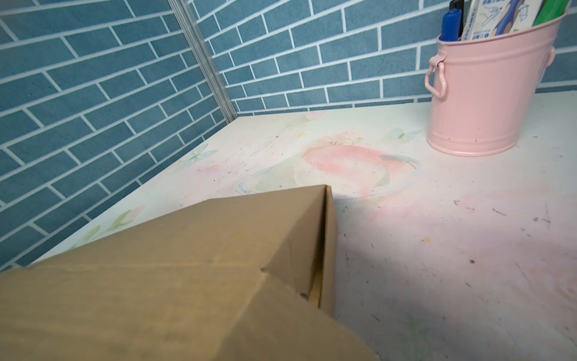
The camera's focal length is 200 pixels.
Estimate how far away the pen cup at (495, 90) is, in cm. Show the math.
Physical span: about 11.8 cm
Endpoints: (494, 37), (498, 153)
Span in pixels = sqrt((498 - 494)^2 + (153 - 37)^2) = 116 px
Depth = focal length * physical span / span in pixels = 200 * 11.8 / 116 = 20.3 cm
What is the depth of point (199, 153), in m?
0.553
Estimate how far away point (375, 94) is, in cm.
43.7
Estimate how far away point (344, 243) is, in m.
0.211
